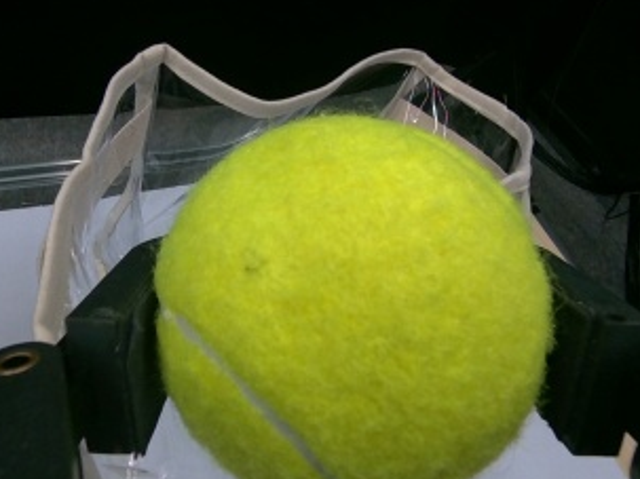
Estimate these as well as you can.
### Find out if the fuzzy yellow-green tennis ball near (353, 302) is farther than 0.03m from the camera
Answer in JSON.
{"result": true}

### I'd like the distance from the camera to pixel (290, 81). [m] Answer in JSON.
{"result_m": 1.36}

### what depth is pixel (180, 304) at
[m] Answer in JSON.
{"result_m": 0.07}

### Pixel (290, 102) and pixel (617, 155): which of them is farther from the lens? Answer in JSON.
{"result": "pixel (617, 155)"}

